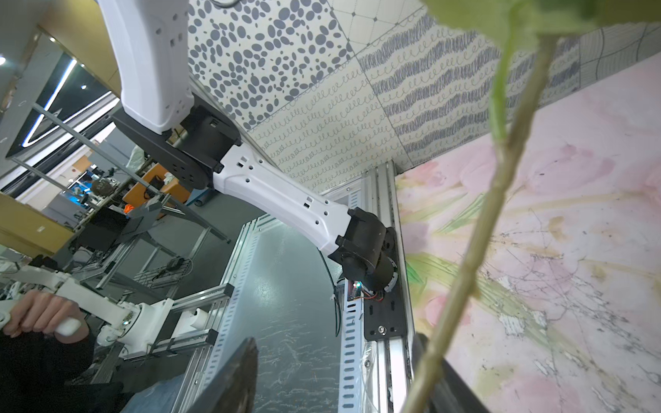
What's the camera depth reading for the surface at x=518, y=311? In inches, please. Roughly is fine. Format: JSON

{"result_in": 13}

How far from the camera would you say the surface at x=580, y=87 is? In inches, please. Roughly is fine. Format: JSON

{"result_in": 20}

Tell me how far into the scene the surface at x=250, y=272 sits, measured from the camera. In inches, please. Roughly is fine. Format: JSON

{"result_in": 29}

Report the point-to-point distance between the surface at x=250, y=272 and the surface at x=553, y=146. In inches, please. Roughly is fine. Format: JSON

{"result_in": 29}

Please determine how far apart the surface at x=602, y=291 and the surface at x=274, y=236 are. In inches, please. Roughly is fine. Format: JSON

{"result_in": 27}

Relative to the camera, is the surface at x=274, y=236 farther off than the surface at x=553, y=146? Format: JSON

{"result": true}

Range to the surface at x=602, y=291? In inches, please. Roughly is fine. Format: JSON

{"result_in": 12}

